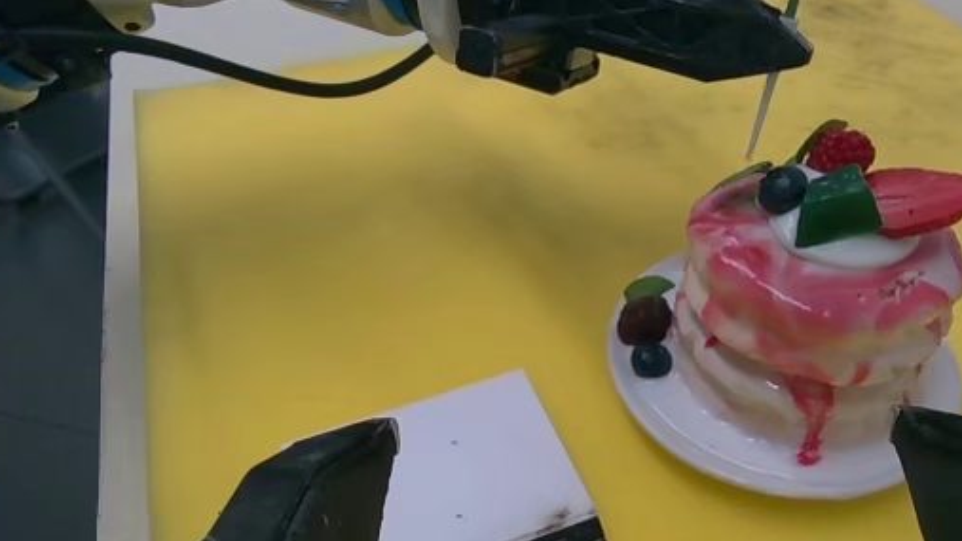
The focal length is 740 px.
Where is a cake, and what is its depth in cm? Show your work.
Location: (822, 285)
Endpoints: (758, 433), (870, 142)
Span in the image = sqrt((870 - 758)^2 + (433 - 142)^2) = 312 px
Physical span: about 9.5 cm
Depth = focal length * physical span / span in the image = 740 * 9.5 / 312 = 22.5 cm
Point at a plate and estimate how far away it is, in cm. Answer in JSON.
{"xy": [733, 456], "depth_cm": 23.6}
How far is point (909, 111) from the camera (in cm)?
41.6
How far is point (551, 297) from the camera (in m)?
0.304
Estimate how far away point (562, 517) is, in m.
0.227
